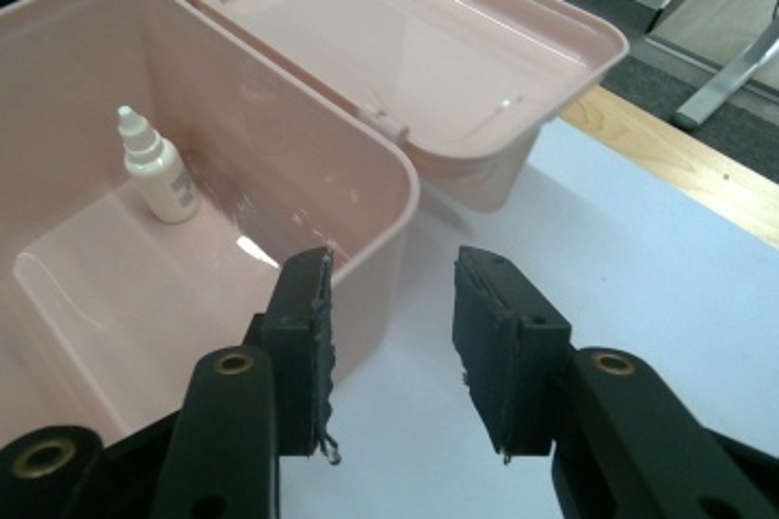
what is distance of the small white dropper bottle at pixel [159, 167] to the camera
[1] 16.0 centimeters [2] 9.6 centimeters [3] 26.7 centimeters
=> 3
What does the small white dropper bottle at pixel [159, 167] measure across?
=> 2.9 centimeters.
